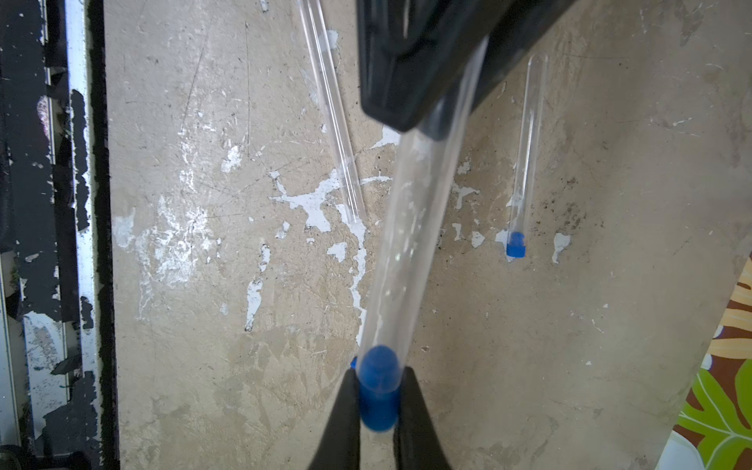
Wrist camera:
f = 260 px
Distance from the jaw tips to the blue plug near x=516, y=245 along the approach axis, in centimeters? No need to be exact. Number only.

15

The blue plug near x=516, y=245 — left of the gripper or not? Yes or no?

No

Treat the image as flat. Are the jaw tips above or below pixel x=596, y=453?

Above

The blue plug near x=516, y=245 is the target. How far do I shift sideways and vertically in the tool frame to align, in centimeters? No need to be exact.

right 13 and down 3

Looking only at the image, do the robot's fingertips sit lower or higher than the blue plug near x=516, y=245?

Lower

